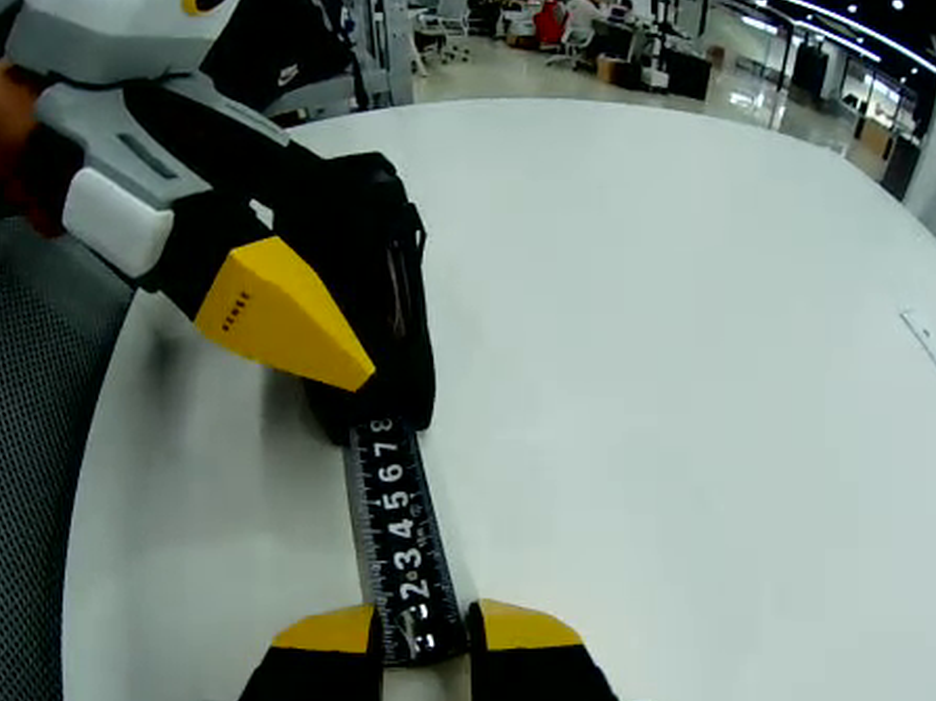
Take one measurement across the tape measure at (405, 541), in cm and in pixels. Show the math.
Real size: about 2.4 cm
Edges: (360, 553), (439, 533)
Size in pixels = sqrt((439 - 360)^2 + (553 - 533)^2) = 81 px
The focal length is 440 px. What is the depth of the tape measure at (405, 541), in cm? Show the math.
Distance = focal length * real size / size in pixels = 440 * 2.4 / 81 = 13.0 cm
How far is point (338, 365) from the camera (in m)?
0.115
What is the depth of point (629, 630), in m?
0.116
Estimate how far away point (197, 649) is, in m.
0.116
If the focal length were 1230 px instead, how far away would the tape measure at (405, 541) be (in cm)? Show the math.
Distance = focal length * real size / size in pixels = 1230 * 2.4 / 81 = 36.4 cm
